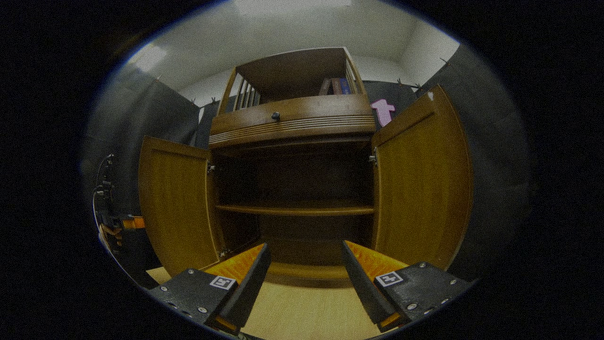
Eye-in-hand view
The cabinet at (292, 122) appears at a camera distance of 16.7 inches.
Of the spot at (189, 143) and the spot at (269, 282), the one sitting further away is the spot at (189, 143).
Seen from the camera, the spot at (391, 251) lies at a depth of 10.3 inches.
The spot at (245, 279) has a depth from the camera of 3.0 inches.
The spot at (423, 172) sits 7.0 inches from the camera.
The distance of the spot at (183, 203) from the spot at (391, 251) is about 23.6 inches.
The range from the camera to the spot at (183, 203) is 14.1 inches.
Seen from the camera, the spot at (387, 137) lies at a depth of 11.6 inches.
